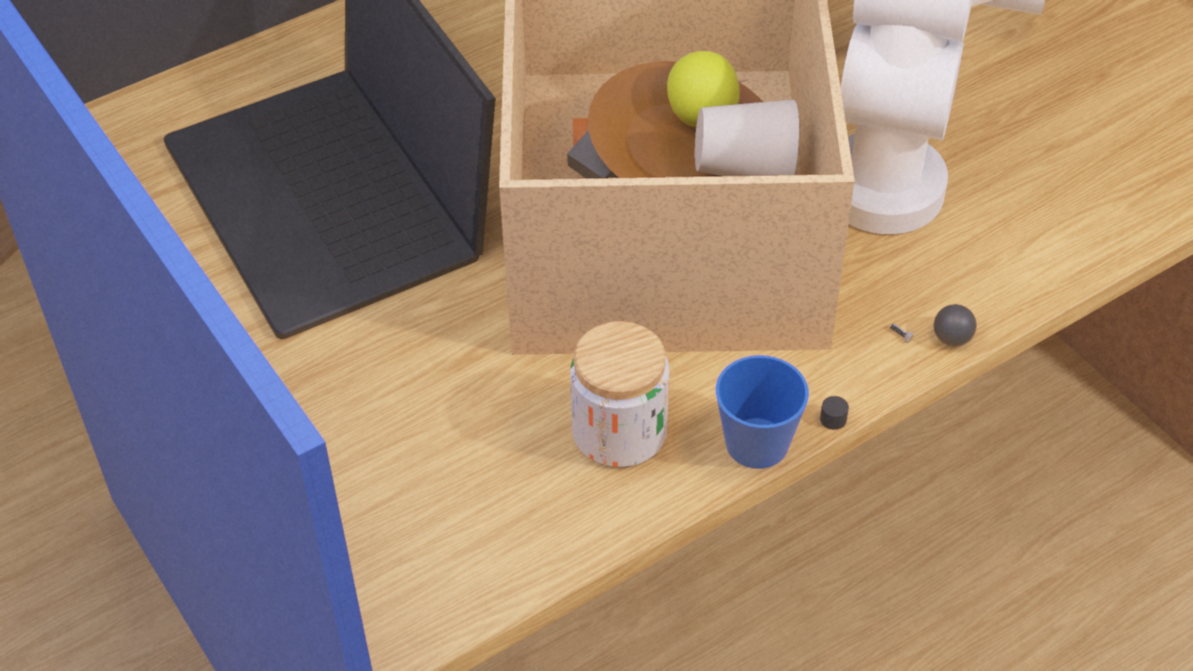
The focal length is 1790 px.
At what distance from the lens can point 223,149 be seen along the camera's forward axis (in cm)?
185.2

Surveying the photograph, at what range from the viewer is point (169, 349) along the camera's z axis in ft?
4.67

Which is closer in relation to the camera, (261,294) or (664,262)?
(664,262)

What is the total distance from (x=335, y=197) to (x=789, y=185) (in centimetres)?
51.3

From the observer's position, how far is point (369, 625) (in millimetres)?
1493

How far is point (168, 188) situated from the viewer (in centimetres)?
183.3

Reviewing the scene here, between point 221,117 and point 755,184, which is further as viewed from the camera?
point 221,117

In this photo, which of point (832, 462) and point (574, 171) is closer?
point (574, 171)

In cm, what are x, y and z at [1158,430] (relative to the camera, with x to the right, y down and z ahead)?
(76.5, 12.9, 244.5)

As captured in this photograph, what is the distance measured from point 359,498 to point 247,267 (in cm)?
29.6

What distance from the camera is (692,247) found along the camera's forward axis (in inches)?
62.02

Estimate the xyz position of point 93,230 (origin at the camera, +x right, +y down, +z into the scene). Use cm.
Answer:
(-41.7, -8.7, 148.6)

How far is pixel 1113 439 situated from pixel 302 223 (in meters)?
1.22

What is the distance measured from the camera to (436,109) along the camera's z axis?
1729mm

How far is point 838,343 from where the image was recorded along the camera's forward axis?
168.8 centimetres

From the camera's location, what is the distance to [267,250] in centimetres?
175.8

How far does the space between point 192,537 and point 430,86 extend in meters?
0.52
